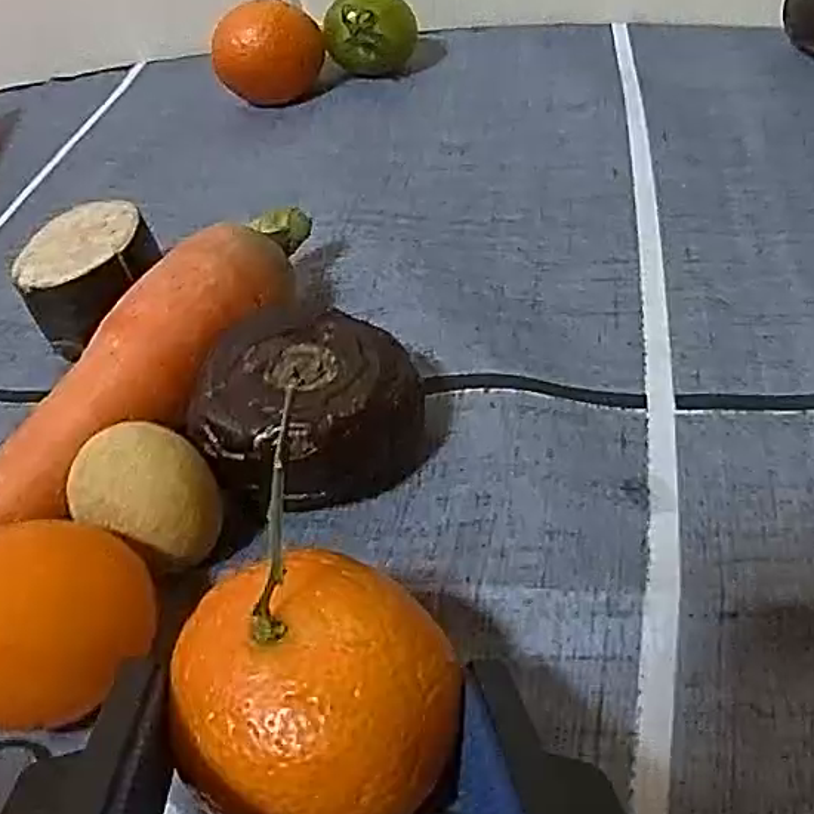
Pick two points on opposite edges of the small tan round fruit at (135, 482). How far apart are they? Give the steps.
True size: about 2.8 cm
Edges: (79, 450), (222, 531)
Apparent size = sqrt((222 - 79)^2 + (531 - 450)^2) = 164 px
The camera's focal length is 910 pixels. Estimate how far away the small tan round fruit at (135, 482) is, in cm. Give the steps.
Depth = focal length * true size / apparent size = 910 * 2.8 / 164 = 15.5 cm
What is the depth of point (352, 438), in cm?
15.2
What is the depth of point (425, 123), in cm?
26.7
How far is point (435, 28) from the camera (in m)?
0.324
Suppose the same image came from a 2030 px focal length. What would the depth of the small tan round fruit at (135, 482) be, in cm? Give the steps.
Depth = focal length * true size / apparent size = 2030 * 2.8 / 164 = 34.7 cm
